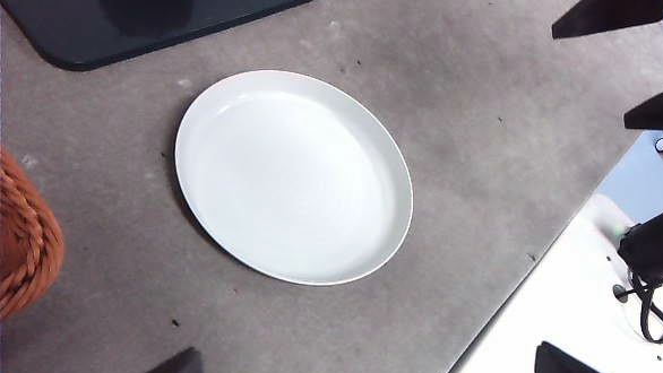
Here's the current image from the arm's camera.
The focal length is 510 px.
Question: Nearer to the end effector: the wicker basket at (31, 237) or the plate at (295, 179)?
Answer: closer: the wicker basket

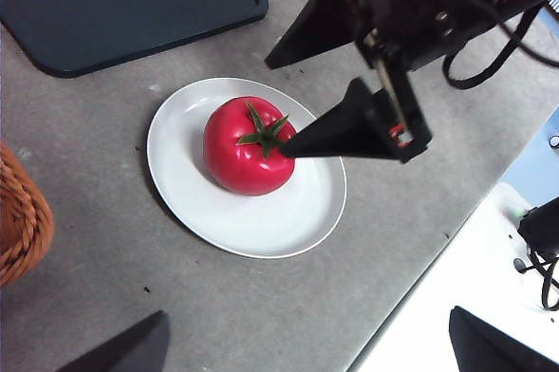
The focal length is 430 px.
Question: Nearer to the end effector: the brown wicker basket at (26, 216) or the plate at (283, 223)?
Answer: closer: the brown wicker basket

